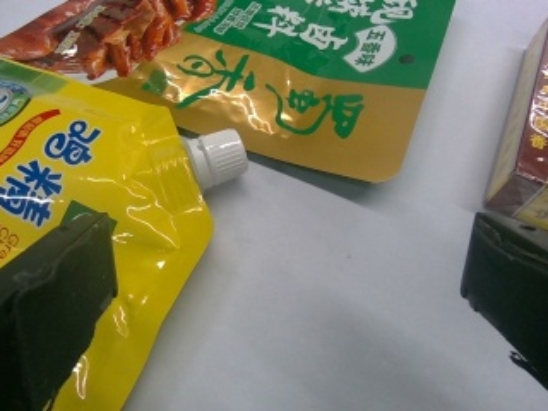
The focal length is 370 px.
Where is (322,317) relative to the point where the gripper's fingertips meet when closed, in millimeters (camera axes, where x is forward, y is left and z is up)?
(22, -14, -34)

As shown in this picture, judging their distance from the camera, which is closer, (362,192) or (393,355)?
(393,355)

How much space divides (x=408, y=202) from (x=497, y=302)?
0.082 meters

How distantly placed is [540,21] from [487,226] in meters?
0.217

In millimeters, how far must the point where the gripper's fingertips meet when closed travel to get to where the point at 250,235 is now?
41

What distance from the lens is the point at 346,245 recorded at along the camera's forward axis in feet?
0.489

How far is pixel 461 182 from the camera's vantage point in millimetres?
166

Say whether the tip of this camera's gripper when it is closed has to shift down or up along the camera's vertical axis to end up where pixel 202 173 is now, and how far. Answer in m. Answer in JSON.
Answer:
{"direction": "up", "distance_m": 0.019}

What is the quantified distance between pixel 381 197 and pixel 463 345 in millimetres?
63

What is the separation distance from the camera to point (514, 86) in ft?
0.653

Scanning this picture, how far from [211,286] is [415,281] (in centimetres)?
7.7

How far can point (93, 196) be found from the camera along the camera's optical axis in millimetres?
132

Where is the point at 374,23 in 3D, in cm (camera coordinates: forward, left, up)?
(21.0, -5.6, 10.2)

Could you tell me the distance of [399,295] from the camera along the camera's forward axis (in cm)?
13.9

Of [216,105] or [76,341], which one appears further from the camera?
[216,105]

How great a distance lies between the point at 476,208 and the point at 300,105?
90mm

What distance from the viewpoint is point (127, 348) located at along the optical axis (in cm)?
11.9

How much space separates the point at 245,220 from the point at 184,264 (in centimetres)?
3.3

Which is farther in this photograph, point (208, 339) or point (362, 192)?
point (362, 192)

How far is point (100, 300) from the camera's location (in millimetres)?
80

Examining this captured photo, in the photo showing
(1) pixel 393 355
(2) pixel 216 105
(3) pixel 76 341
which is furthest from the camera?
(2) pixel 216 105

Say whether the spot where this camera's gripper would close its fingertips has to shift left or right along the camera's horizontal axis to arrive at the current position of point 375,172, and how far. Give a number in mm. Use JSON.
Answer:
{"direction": "right", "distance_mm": 37}

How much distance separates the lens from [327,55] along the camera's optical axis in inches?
7.75

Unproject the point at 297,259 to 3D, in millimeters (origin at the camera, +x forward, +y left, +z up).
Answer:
(146, -9, -21)

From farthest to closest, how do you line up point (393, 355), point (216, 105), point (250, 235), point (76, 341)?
point (216, 105) > point (250, 235) > point (393, 355) > point (76, 341)

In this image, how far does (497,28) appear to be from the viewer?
22.6 cm

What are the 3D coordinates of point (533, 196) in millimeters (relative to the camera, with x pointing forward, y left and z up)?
(144, -97, 4)
